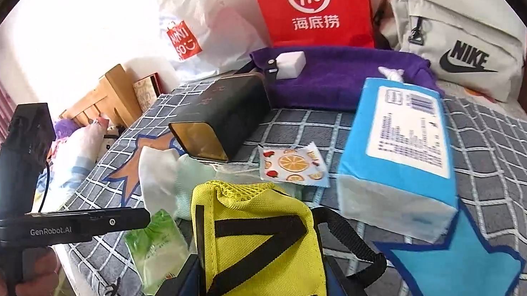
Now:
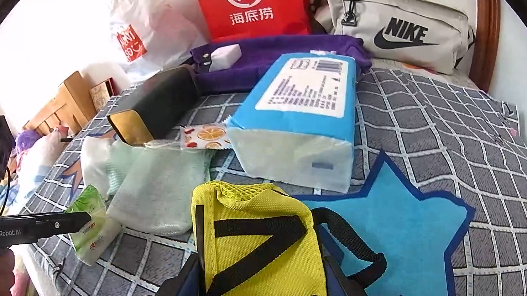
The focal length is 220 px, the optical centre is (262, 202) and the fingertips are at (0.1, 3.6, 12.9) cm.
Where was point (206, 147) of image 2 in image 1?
[288, 180]
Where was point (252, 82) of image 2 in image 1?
[331, 102]
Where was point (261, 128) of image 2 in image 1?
[379, 182]
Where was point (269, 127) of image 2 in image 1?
[386, 182]
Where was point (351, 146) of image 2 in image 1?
[455, 210]
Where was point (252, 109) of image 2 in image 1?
[364, 154]
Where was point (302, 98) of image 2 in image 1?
[411, 147]
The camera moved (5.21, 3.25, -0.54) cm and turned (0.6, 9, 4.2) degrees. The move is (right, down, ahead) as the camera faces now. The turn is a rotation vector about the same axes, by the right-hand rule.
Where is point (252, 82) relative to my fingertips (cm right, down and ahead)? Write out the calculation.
Same point in image 1: (331, 102)
Lens distortion: too large to triangulate
Depth by eye ~ 26.5 cm
Right of the camera ~ -1.3 cm
Down from the camera ~ -16.3 cm
From the fingertips = (right, down, depth) - fingertips = (-1.3, -16.3, 26.5) - (0.1, 3.6, 12.9) = (-1.4, -19.9, 13.6) cm
Between the fingers? no
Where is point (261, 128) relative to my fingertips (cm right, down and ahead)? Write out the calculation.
Same point in image 1: (379, 182)
Lens distortion: too large to triangulate
Depth by eye ~ 13.9 cm
Right of the camera ~ 0.0 cm
Down from the camera ~ -4.9 cm
From the fingertips = (right, down, depth) - fingertips = (0.0, -4.9, 13.9) - (0.1, 3.6, 12.9) = (-0.1, -8.5, 1.0) cm
Between the fingers? no
